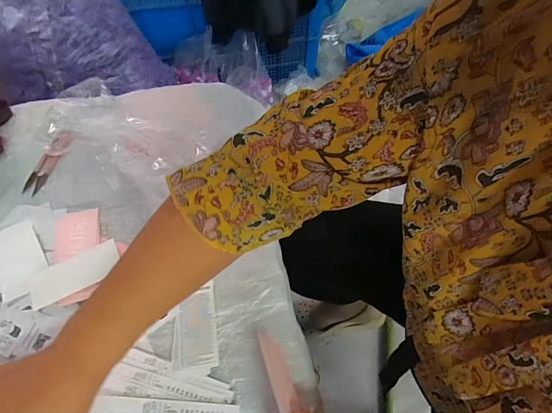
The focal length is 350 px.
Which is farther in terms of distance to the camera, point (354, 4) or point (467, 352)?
point (354, 4)

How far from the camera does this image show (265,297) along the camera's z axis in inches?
14.68

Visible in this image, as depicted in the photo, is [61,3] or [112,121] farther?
[61,3]

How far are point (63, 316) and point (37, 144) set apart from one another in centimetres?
25.5

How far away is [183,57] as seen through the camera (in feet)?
3.782

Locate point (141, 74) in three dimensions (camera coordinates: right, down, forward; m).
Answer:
(-0.370, -0.363, 0.957)

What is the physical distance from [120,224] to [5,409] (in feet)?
0.718

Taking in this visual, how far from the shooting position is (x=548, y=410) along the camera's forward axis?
227 mm

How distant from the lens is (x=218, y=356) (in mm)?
346

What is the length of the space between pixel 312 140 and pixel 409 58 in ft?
0.270

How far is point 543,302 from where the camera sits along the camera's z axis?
0.690 ft

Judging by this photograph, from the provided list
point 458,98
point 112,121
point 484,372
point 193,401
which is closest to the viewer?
point 458,98

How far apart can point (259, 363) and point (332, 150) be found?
0.222 metres

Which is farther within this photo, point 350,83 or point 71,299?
point 71,299

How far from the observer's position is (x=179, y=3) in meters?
1.059

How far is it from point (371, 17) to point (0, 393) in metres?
1.767

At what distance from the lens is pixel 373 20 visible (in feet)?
5.186

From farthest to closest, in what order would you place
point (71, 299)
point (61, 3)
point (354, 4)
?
point (354, 4) → point (61, 3) → point (71, 299)

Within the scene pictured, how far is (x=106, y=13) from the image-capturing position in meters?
0.874

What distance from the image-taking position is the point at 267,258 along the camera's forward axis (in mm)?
398

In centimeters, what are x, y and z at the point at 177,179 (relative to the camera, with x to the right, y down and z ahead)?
(-8.2, -2.3, 29.1)

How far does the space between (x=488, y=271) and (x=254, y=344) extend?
22.3 centimetres

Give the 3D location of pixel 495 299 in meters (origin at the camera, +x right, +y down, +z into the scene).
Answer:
(0.155, 0.065, 0.245)
